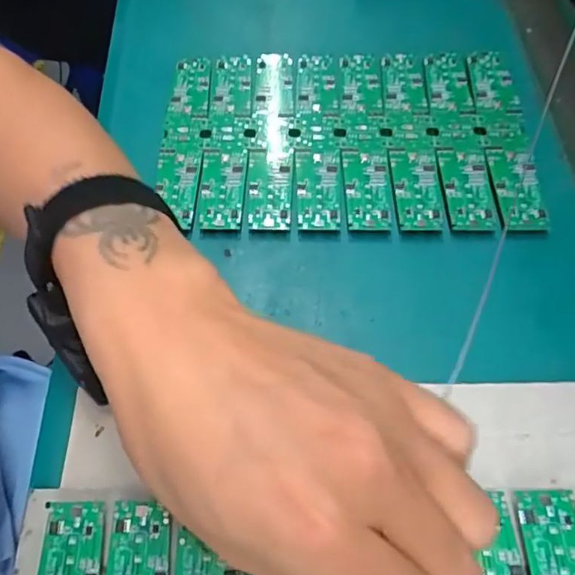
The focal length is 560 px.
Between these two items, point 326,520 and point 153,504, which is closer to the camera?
point 326,520

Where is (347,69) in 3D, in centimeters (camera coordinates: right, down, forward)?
(4.2, -15.2, 38.2)

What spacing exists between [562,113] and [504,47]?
0.222 ft

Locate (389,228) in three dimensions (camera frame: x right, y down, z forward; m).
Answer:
(0.058, -0.034, 0.324)

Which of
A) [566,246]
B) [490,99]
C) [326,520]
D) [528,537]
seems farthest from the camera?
[490,99]

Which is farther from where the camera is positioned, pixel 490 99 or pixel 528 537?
pixel 490 99

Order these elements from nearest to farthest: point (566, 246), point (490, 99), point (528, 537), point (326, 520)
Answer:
point (326, 520)
point (528, 537)
point (566, 246)
point (490, 99)

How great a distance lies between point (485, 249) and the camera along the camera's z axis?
32.4 cm

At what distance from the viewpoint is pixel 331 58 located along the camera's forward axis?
1.270 ft

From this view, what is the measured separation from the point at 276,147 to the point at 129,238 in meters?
0.168

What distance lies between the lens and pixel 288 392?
0.171m

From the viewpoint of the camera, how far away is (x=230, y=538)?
156 millimetres

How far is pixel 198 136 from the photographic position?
35.6 cm

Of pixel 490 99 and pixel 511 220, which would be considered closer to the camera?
pixel 511 220

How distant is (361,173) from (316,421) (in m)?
0.211

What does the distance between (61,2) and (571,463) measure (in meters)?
0.796

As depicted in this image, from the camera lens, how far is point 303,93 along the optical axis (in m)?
0.374

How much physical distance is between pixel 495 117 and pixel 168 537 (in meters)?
0.307

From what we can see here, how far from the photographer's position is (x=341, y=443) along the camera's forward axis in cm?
16.0

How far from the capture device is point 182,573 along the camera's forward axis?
23.8 centimetres

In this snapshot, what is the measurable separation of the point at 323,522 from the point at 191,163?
0.252 m

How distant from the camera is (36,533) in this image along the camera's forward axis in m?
0.252

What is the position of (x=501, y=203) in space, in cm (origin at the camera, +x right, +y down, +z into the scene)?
(12.3, -4.9, 32.8)
